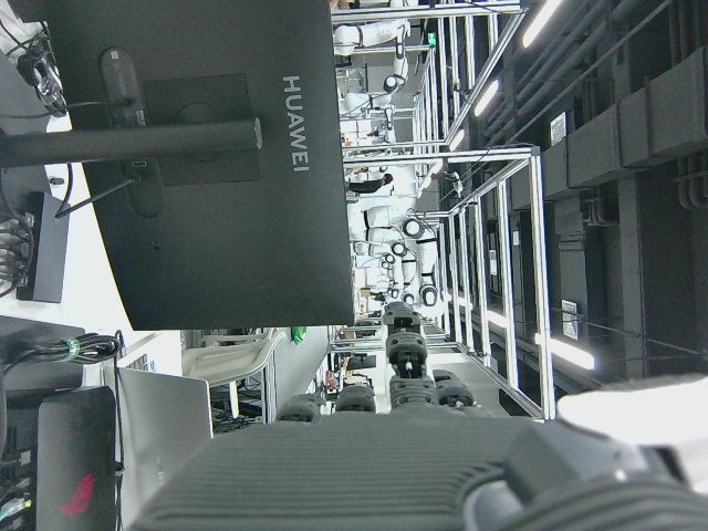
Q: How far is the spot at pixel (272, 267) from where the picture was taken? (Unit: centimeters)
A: Around 67.2 centimeters
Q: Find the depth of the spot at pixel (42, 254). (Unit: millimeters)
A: Around 637 millimeters
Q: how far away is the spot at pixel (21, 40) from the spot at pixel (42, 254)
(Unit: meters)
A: Around 0.287 meters
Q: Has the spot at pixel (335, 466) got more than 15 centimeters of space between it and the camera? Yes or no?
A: No
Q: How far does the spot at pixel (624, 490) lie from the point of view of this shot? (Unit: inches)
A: Around 2.4 inches
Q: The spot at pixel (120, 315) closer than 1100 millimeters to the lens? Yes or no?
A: Yes
